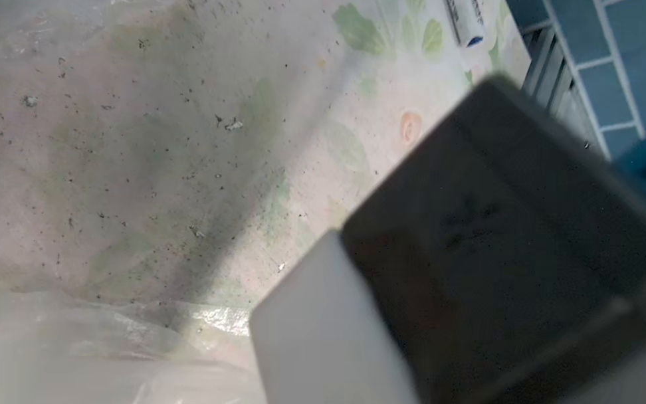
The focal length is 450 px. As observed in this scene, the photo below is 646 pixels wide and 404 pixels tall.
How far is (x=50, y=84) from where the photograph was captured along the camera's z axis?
0.569 ft

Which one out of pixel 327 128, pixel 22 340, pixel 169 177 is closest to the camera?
pixel 22 340

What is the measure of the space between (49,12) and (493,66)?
388mm

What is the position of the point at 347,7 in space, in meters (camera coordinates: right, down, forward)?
(0.013, -0.118, 0.309)

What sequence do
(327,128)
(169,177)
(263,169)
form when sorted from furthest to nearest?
(327,128), (263,169), (169,177)

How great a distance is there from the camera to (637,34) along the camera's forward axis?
54.6 cm

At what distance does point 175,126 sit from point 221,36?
2.17 inches

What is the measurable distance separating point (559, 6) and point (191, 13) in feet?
1.570

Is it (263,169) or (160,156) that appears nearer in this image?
(160,156)

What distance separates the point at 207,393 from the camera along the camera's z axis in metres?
0.213

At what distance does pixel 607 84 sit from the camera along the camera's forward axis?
1.970ft

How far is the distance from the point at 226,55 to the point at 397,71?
0.495 feet

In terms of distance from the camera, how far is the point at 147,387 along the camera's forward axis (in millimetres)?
192

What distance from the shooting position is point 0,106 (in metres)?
0.160

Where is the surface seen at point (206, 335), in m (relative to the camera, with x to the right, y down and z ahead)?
(-0.060, 0.063, 0.215)

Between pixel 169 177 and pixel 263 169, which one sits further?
pixel 263 169

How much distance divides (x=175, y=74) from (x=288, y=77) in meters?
0.074

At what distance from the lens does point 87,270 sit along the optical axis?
0.178 metres

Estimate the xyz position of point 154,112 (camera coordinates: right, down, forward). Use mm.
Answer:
(-81, -39, 205)

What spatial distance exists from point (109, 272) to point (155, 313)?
0.028 m

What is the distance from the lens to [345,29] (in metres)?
0.307

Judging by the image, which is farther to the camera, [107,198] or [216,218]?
[216,218]

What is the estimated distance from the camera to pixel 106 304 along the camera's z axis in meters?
0.182
